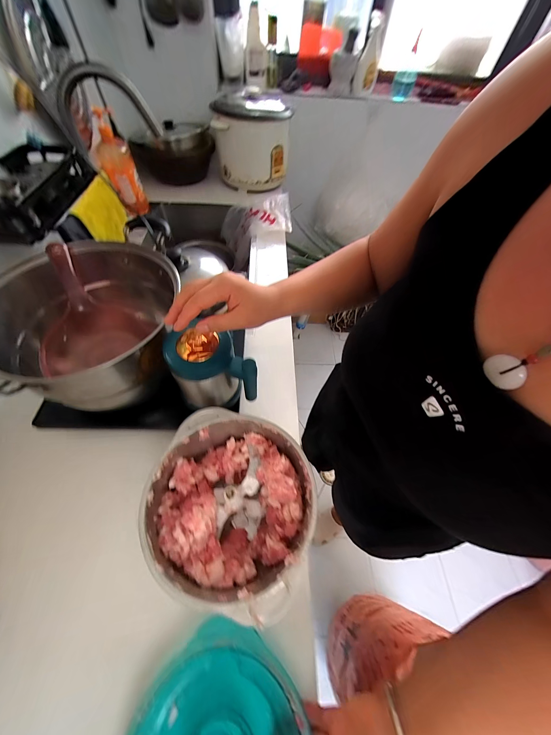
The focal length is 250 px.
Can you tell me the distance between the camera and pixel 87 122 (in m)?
0.701

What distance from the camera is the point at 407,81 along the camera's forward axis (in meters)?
1.169

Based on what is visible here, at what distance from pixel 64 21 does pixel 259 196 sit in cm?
63.2

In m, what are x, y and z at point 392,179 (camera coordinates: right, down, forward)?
(0.589, -0.946, 1.279)

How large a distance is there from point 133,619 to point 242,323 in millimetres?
558

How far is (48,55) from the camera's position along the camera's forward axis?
0.561m

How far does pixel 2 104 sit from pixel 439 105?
165.7 centimetres

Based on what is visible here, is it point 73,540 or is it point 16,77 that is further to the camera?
point 16,77

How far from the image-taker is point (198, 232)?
3.749 feet

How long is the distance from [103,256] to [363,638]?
108.5cm

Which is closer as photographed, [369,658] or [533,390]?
[533,390]

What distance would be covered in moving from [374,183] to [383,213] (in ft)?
0.521

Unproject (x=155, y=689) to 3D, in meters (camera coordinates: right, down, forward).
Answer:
(-0.143, 0.382, 0.301)

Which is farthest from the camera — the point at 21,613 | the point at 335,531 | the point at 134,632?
the point at 335,531

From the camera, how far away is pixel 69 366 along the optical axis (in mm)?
427

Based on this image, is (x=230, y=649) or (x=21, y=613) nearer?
(x=230, y=649)

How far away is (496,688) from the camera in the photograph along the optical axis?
0.244 m

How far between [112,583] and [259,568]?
30.0 centimetres

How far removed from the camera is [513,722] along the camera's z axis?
0.758 ft

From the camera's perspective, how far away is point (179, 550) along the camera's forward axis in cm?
30.7

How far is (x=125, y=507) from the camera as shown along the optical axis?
51.2 cm

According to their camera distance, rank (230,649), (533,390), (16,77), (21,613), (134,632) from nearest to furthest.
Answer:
(533,390) < (230,649) < (21,613) < (134,632) < (16,77)

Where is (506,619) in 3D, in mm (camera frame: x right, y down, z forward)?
(249, 272, 274)
